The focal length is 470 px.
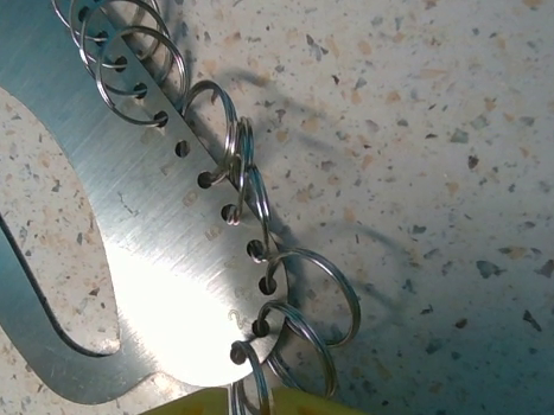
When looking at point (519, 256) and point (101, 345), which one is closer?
point (519, 256)

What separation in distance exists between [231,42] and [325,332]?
7.2 centimetres

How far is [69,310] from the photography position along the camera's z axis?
0.121 m

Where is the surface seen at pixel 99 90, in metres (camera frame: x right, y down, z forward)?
(-0.047, -0.031, 0.121)

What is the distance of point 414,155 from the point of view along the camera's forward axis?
98 millimetres

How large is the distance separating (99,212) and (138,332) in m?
0.034

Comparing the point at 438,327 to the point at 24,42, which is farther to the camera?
the point at 24,42

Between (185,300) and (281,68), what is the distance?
5.9 cm

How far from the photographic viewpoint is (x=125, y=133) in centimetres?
12.1

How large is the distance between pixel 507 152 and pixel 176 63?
7.8 centimetres

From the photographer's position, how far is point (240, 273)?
0.106 metres

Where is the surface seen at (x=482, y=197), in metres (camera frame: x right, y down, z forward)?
(0.040, -0.002, 0.093)

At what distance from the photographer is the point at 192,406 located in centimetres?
7.9

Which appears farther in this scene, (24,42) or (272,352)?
(24,42)

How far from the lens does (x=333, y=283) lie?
10.0cm

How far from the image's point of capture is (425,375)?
0.092 m

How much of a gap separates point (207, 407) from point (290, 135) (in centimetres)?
6.0

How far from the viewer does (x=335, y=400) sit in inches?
3.82

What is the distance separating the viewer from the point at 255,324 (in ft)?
0.339

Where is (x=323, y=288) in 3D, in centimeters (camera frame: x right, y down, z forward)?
(1.0, 1.8, 10.0)
